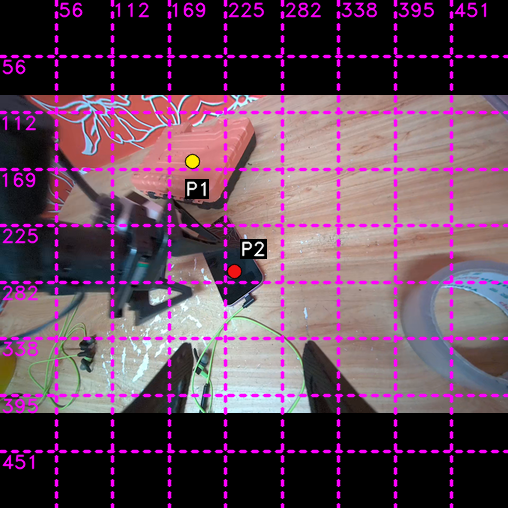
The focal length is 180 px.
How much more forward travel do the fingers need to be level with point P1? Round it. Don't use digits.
thirty-three centimetres
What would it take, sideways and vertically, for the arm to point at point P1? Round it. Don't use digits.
left: twelve centimetres, then up: eight centimetres
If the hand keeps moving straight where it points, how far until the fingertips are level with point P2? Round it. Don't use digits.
eighteen centimetres
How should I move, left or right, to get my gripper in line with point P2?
left
